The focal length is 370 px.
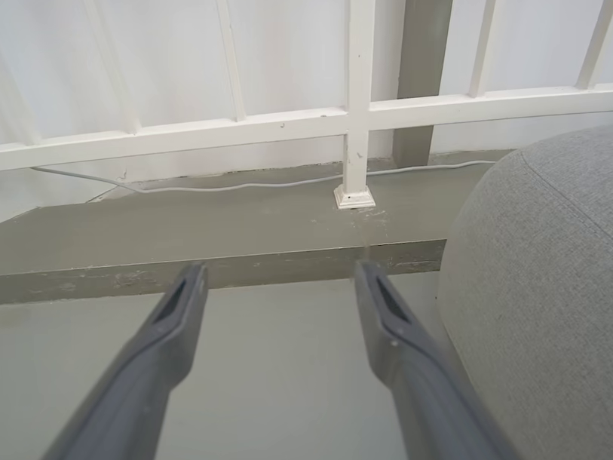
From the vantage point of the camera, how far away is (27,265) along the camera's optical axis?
636 mm

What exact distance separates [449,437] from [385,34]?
2.930ft

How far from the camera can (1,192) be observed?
29.56 inches

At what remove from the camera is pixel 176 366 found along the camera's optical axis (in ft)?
0.255

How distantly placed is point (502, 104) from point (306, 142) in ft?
1.358

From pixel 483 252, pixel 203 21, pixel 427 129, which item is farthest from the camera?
pixel 427 129

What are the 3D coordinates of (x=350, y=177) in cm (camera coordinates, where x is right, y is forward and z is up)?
(8.2, 71.4, 9.8)

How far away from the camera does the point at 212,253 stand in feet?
2.104

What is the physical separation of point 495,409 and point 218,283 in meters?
0.455

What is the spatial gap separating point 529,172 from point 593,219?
7.8cm

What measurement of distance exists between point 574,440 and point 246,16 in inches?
32.40

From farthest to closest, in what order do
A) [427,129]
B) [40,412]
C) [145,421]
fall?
[427,129]
[40,412]
[145,421]

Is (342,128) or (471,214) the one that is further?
(342,128)

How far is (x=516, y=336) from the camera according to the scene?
311 millimetres

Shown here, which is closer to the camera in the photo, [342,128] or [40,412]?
[40,412]

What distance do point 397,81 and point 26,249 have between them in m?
0.879

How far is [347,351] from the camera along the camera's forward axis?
54.9 centimetres

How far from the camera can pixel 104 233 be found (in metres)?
0.712

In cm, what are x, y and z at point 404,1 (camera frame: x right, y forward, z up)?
(19.9, 78.6, 46.7)

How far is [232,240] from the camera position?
26.36 inches

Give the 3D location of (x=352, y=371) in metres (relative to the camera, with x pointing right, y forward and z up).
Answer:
(0.064, 0.523, -0.199)

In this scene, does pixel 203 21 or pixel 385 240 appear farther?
pixel 203 21

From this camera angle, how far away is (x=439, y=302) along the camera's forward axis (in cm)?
48.0
